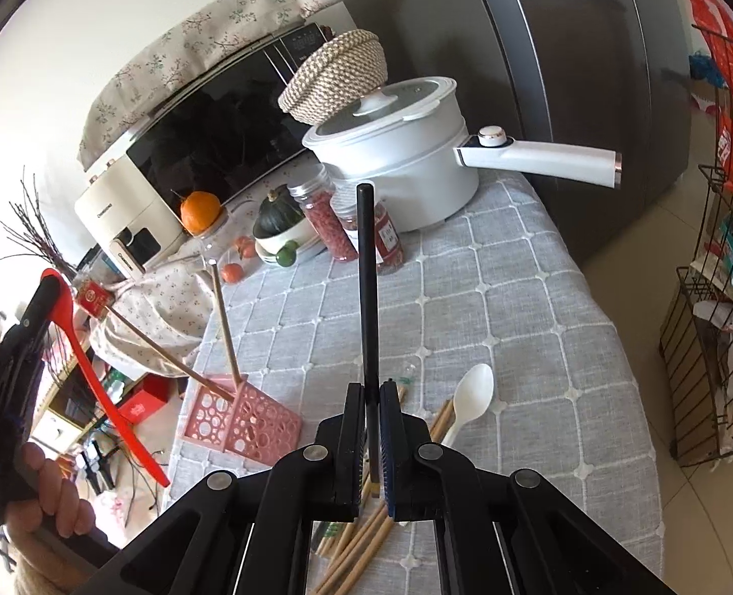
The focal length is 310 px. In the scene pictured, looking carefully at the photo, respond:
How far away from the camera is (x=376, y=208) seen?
0.36m

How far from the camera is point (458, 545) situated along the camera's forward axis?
1.73 inches

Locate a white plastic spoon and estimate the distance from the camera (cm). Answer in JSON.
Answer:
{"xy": [468, 402], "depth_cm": 26.1}

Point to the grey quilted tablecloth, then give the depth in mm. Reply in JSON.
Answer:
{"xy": [524, 321], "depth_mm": 286}

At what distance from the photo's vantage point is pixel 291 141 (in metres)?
0.56

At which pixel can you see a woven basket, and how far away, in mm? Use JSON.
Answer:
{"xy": [335, 78], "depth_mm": 316}

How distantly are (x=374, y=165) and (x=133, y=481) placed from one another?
4.300 ft

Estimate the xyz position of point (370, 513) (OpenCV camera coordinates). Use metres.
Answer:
(0.002, 0.189, 0.227)

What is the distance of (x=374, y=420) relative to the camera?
0.372 ft

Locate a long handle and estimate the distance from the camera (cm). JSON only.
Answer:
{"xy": [549, 162], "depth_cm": 28.1}

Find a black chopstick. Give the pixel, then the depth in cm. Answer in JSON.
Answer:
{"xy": [366, 280], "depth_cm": 11.2}

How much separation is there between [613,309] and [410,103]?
1.853 feet

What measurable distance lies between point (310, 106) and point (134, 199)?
49.6 centimetres

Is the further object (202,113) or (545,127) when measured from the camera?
(202,113)

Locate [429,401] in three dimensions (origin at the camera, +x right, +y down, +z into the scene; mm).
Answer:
(60, 99, 280)

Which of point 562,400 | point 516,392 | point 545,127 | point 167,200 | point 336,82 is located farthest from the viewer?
point 167,200

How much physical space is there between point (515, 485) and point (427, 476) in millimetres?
23

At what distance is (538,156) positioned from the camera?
28.6cm

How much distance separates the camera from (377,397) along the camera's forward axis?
117 millimetres

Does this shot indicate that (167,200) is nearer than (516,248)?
No

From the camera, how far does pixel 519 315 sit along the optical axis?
0.29 m

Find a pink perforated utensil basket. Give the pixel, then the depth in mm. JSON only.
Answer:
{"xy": [242, 420], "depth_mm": 248}

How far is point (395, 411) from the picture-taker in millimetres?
97
